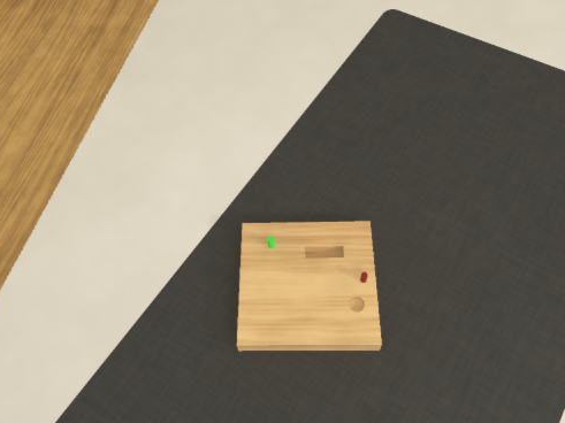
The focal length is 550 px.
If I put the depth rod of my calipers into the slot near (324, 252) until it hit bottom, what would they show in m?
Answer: 0.008
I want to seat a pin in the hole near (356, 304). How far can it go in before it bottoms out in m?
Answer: 0.003
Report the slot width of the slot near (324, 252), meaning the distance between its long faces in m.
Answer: 0.009
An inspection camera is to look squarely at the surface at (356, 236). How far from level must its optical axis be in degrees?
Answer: 90
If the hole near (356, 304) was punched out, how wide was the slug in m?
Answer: 0.010
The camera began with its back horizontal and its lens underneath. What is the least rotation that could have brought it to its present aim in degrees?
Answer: 31
